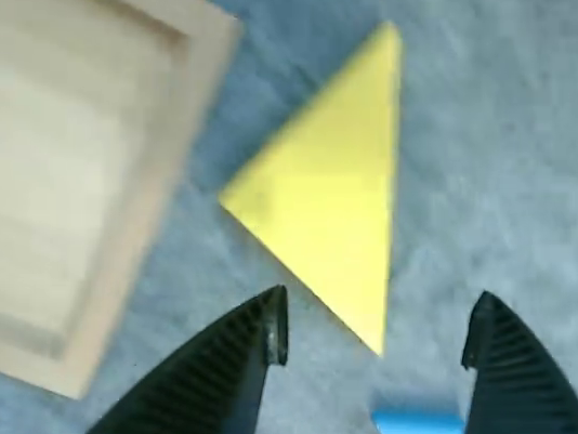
estimated 3D distance, the surface at (10, 258) to the yellow triangle at (326, 205):
9 cm
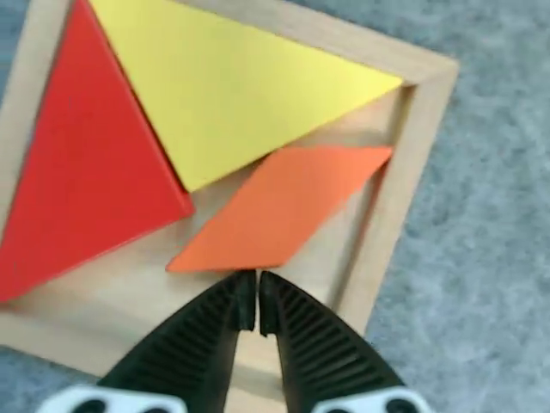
estimated 3D distance, the red triangle at (86, 173) to the surface at (304, 77):
7 cm
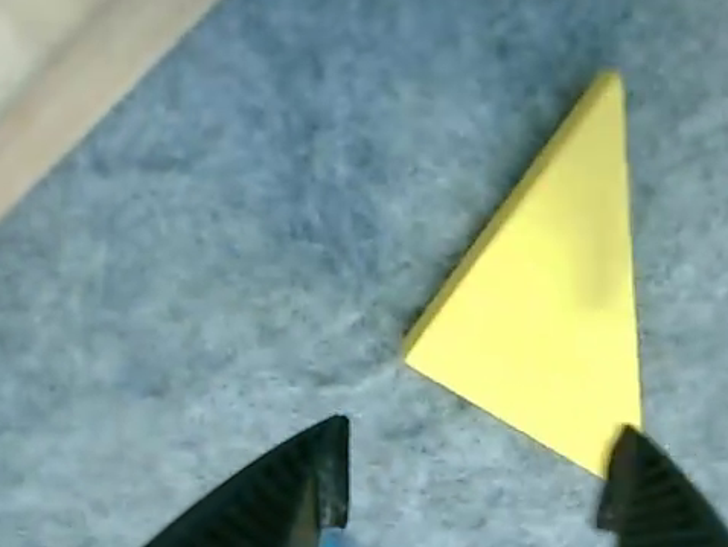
estimated 3D distance, the tray at (44, 81) to the yellow triangle at (553, 311):
11 cm
